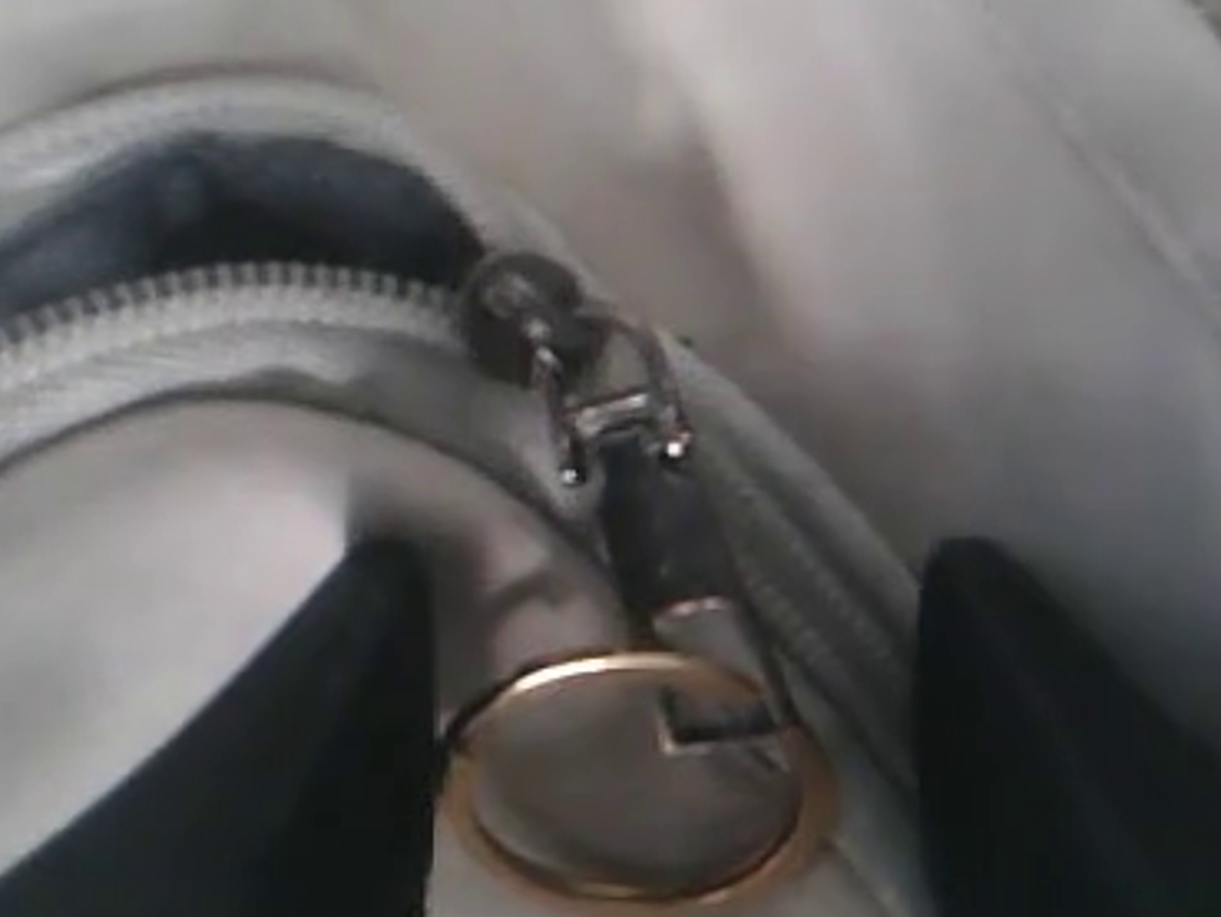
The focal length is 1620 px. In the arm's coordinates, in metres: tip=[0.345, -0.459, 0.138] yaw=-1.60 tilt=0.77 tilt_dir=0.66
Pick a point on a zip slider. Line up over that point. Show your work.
Zip slider: pixel (541, 332)
Where the gripper would land: (674, 658)
Gap right in the image ≈ -0.002 m
Gap up in the image ≈ 0.023 m
Image right, in the arm's axes = (cos(yaw), sin(yaw)) = (cos(-1.60), sin(-1.60)) = (-0.029, -1.000)
Image up, in the arm's axes = (-sin(yaw), cos(yaw)) = (1.000, -0.029)
Move = gap right × image right + gap up × image up = -0.002 × (-0.029, -1.000) + 0.023 × (1.000, -0.029) = (0.023, 0.001) m
New position = tip + move = (0.345, -0.459) + (0.023, 0.001) = (0.368, -0.458) m
Length of the move = √(0.023² + 0.001²) = 0.023 m
Already lined up (within 0.02 m)? 0.023 ≥ 0.02, so no
